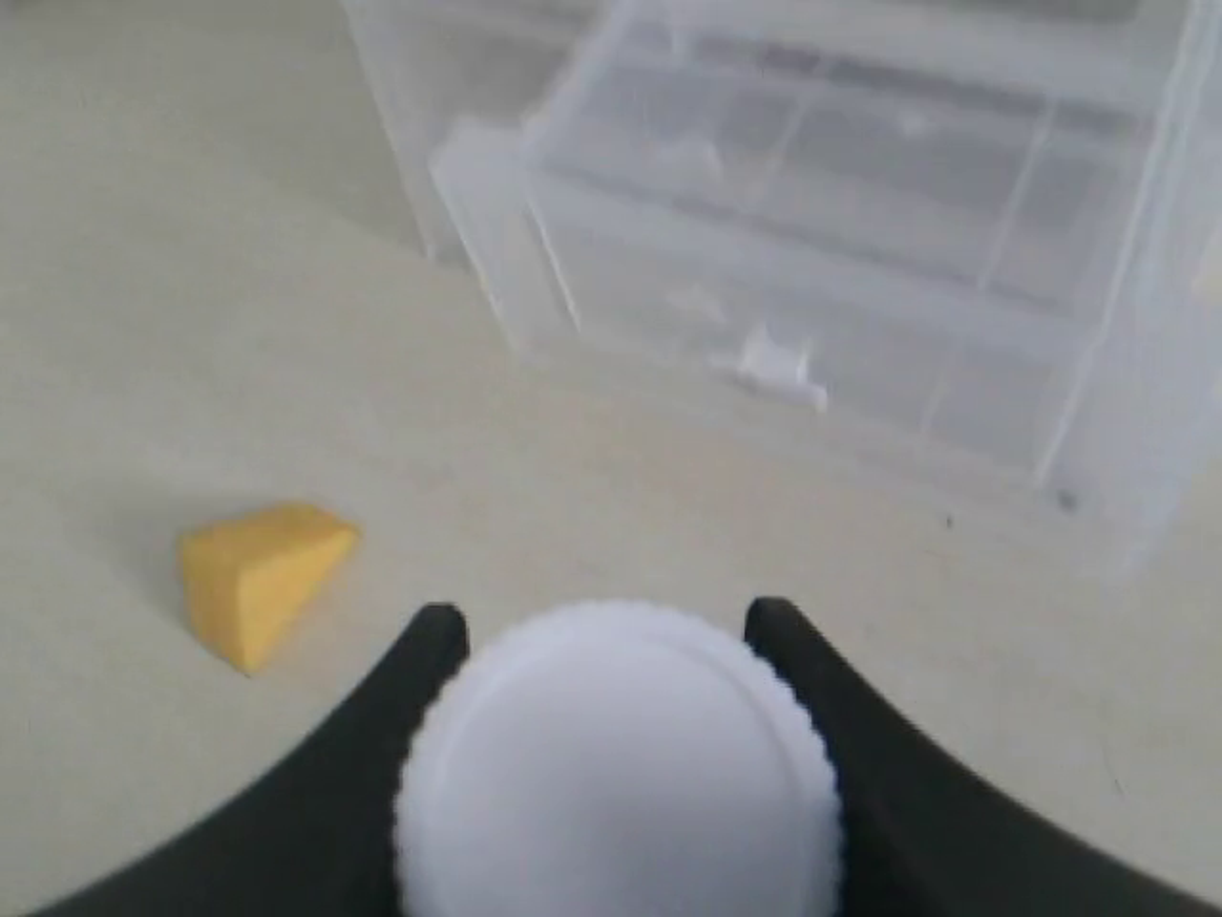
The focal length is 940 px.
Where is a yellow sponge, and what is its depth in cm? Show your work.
Position in the image: (264, 574)
Edge pixels: (195, 636), (298, 503)
Size in the image = √((298 − 195)² + (636 − 503)²) = 168 px
Actual size ≈ 6.7 cm
Depth = focal length × actual size ÷ size in the image = 940 × 6.7 ÷ 168 = 37.5 cm
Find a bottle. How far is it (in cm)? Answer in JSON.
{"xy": [619, 763], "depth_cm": 7.9}
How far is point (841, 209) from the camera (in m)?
0.370
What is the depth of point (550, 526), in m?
0.399
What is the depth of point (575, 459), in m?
0.420
